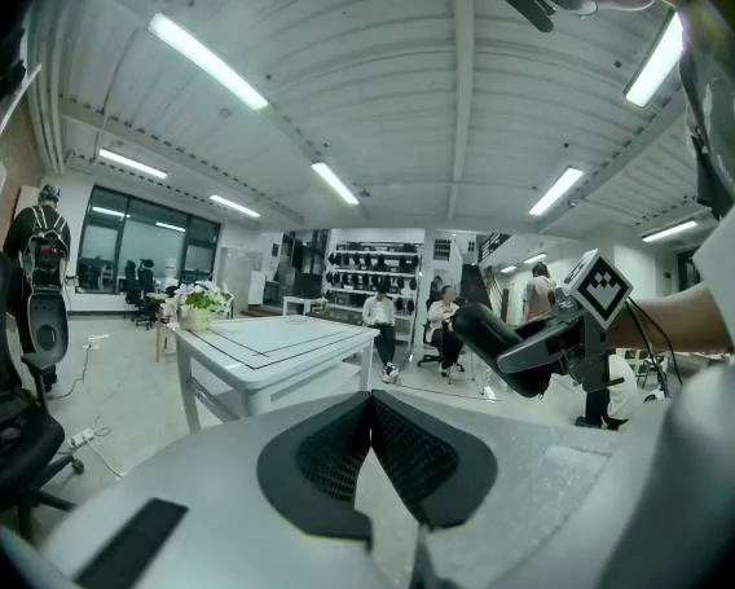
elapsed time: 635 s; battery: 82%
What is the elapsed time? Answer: 635 s
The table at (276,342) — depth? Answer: 0.64 m
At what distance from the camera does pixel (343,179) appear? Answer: 2.89 m
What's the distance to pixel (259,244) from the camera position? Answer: 5.36 m
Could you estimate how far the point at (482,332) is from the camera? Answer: 0.22 m
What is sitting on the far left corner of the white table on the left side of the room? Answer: It is a pot of flowers with green leaves.
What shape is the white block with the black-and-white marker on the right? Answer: A cube
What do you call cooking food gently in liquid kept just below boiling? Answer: Simmering
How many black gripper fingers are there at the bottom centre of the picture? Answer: Two
